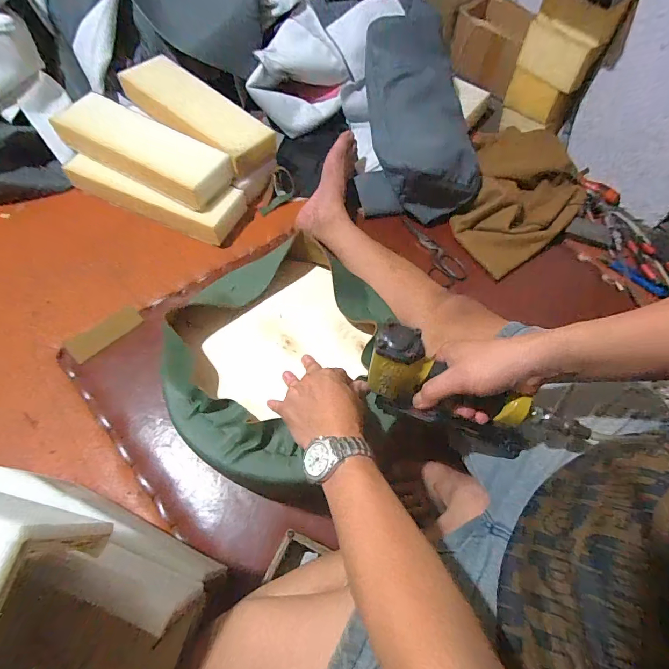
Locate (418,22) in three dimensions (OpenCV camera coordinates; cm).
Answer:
(19.7, -71.5, 95.5)

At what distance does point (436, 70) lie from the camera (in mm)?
931

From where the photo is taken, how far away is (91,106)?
33.24 inches

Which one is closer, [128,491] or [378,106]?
[128,491]

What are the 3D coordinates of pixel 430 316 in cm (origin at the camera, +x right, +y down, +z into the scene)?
(15.4, -2.5, 61.4)

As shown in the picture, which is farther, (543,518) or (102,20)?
(102,20)

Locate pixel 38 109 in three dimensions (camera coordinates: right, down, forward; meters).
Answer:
(-0.613, -0.459, 0.845)

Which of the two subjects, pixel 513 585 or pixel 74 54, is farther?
pixel 74 54

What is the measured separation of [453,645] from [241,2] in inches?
45.51

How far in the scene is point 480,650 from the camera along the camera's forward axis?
0.22 m

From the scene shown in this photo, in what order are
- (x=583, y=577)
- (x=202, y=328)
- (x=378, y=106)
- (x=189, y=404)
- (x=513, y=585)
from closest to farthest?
(x=583, y=577)
(x=513, y=585)
(x=189, y=404)
(x=202, y=328)
(x=378, y=106)

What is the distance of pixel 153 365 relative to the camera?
0.72 metres

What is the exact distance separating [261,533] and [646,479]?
19.88 inches

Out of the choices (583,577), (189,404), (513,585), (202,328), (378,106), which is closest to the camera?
(583,577)

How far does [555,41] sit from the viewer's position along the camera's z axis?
835 mm

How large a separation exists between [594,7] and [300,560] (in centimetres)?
110.9

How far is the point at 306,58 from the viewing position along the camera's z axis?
3.070ft

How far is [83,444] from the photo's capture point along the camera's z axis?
2.056ft

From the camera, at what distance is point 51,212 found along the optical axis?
861 mm

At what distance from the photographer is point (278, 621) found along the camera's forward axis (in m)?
0.35

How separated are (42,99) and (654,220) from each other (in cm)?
136.8

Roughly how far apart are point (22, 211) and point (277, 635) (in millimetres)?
974

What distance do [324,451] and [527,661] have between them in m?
0.24
